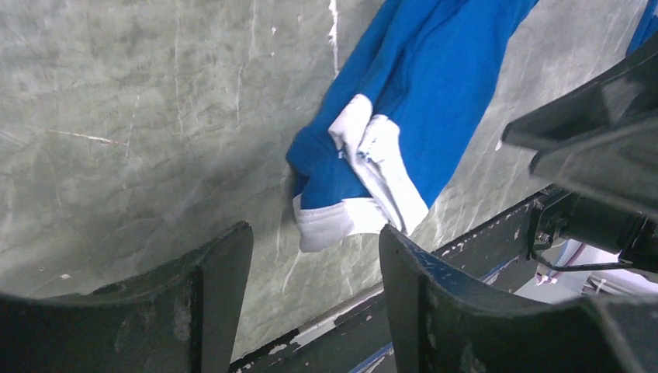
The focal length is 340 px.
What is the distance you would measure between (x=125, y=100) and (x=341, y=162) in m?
0.088

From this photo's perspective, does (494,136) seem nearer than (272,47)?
No

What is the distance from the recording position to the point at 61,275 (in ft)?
0.388

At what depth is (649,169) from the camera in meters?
0.149

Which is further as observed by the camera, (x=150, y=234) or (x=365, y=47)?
(x=365, y=47)

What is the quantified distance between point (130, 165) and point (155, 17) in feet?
0.170

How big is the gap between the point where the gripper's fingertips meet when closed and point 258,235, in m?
0.032

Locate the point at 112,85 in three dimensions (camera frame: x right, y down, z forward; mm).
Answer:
(-72, -34, 111)

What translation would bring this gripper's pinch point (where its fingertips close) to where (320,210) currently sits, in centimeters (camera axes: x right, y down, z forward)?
(0.2, -0.8, 0.3)

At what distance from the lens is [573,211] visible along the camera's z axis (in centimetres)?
40.7

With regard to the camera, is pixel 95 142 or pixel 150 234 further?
pixel 150 234

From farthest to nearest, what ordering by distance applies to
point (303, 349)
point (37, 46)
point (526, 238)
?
point (526, 238) > point (303, 349) > point (37, 46)

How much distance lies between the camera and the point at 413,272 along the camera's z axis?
89mm

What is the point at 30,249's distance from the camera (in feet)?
0.363

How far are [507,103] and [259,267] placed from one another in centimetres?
23.2

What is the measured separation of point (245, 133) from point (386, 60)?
73 mm

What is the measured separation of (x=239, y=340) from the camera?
0.177 metres

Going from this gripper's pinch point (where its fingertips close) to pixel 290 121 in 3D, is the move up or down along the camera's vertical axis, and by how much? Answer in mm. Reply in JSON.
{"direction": "up", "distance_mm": 48}

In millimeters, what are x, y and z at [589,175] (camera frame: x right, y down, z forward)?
(122, -6, 154)

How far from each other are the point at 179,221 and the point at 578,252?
61.1 cm

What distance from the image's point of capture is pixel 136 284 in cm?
8.0

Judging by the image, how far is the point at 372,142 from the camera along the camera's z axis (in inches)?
5.99

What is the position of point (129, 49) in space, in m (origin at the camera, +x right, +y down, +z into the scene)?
(-0.066, -0.046, 0.110)

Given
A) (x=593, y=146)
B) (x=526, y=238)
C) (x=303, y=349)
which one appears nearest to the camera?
(x=593, y=146)

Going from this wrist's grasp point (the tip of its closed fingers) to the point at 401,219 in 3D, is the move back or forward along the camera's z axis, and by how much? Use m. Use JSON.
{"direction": "forward", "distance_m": 0.035}

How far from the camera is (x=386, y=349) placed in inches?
10.43

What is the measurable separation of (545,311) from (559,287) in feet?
2.095
